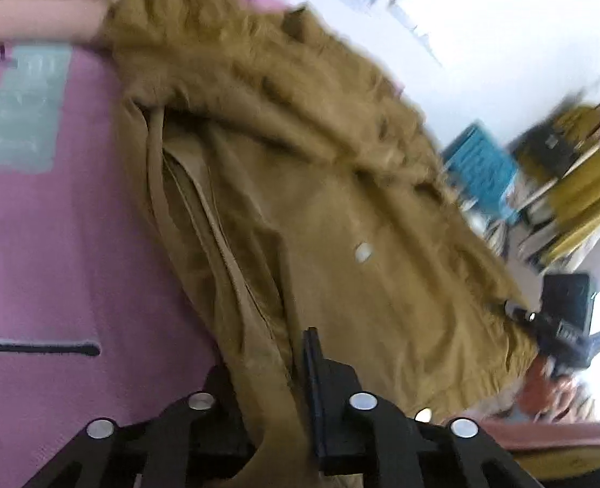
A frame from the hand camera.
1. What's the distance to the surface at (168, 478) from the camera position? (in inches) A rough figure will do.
About 2 in
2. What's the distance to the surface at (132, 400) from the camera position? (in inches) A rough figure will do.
About 5 in
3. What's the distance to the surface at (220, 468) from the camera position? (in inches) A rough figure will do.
About 3 in
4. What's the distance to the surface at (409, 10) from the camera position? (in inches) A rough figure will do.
About 19 in
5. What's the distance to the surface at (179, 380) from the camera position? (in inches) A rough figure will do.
About 5 in
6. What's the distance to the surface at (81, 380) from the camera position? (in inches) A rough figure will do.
About 4 in
